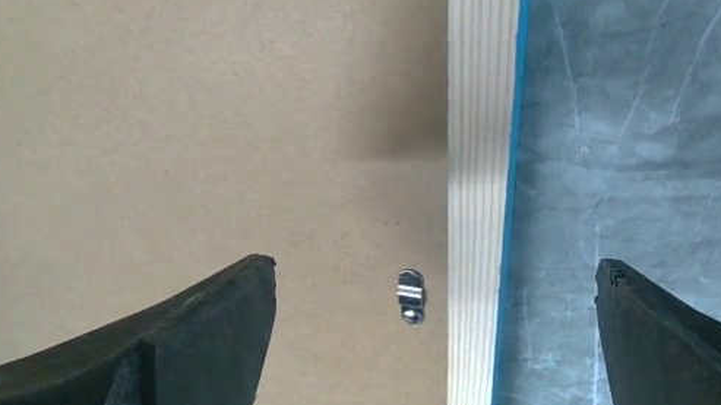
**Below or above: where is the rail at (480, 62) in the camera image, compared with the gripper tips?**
The rail at (480, 62) appears above the gripper tips in the camera image.

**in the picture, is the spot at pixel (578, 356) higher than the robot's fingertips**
No.

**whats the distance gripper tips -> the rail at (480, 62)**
About 50 mm straight-line.

